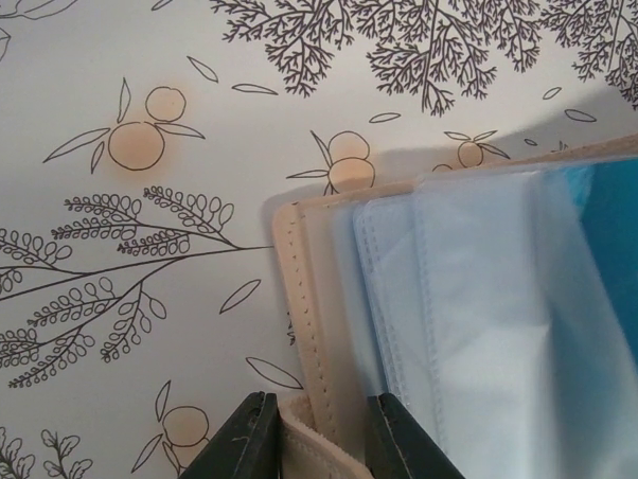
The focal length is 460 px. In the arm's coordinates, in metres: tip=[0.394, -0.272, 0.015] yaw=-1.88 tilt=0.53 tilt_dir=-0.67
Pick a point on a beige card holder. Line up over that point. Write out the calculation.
Beige card holder: at (330, 465)
Where the gripper would land: (323, 418)
Offset right in the picture ≈ -0.002 m
Offset up in the picture ≈ -0.004 m
Picture right, in the arm's axes = (cos(yaw), sin(yaw)) = (cos(-1.88), sin(-1.88)) = (-0.304, -0.953)
Picture up, in the arm's axes = (-sin(yaw), cos(yaw)) = (0.953, -0.304)
Move = offset right × picture right + offset up × picture up = -0.002 × (-0.304, -0.953) + (-0.004) × (0.953, -0.304) = (-0.003, 0.003) m
Goal = tip + move = (0.394, -0.272) + (-0.003, 0.003) = (0.391, -0.269) m
Distance to move = √((-0.003)² + 0.003²) = 0.004 m
Lined up to begin with (within 0.02 m)? 0.004 < 0.02, so yes
